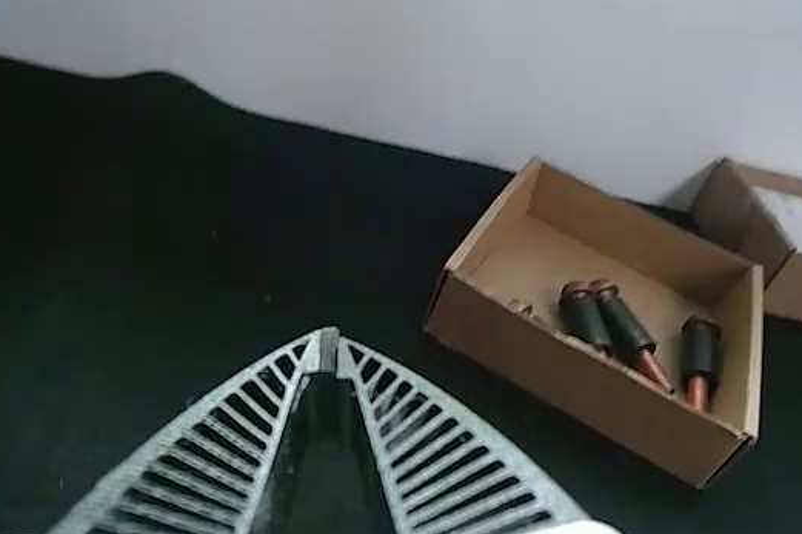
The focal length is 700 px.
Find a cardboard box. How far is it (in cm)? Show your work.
Location: (588, 405)
Edge pixels: (471, 231), (759, 394)
Apparent span = √((759 − 471)² + (394 − 231)²) = 331 px
Real span ≈ 15.6 cm
Distance = focal length × real span ÷ apparent span = 700 × 15.6 ÷ 331 = 33.0 cm
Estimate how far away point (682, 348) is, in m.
0.398
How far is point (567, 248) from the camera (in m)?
0.460
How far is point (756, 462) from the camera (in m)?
0.348
